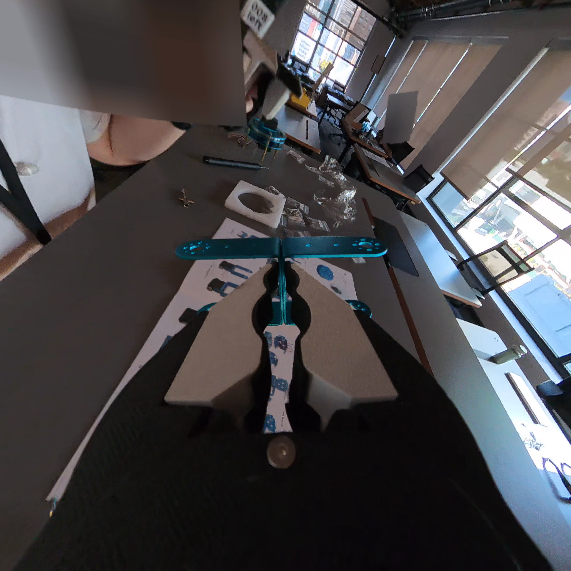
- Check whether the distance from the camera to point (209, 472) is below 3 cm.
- no
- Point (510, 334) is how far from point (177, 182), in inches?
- approximately 145.2 in
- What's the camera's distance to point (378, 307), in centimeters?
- approximately 47.8 cm
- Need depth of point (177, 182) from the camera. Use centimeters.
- approximately 47.5 cm
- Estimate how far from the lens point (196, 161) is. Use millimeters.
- approximately 555 mm
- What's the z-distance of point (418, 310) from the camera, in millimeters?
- approximately 533 mm
